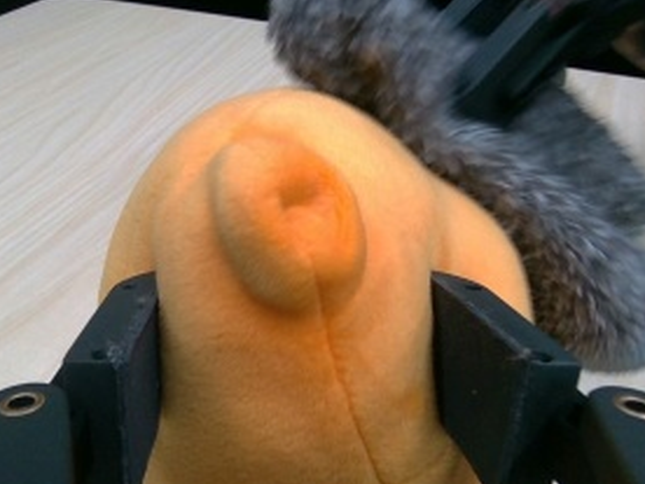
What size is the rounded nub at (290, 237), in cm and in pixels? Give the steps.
Actual span ≈ 2.7 cm
Edge pixels: (274, 138), (302, 307)
Span in the image = sqrt((302 - 274)^2 + (307 - 138)^2) = 171 px
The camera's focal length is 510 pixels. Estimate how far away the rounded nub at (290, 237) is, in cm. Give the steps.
Distance = focal length * actual span / span in the image = 510 * 2.7 / 171 = 8.1 cm
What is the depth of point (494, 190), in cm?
12.6
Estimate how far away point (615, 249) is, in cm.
12.6
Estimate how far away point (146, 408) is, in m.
0.08
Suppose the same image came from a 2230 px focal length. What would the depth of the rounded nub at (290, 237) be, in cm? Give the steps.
Distance = focal length * actual span / span in the image = 2230 * 2.7 / 171 = 35.2 cm
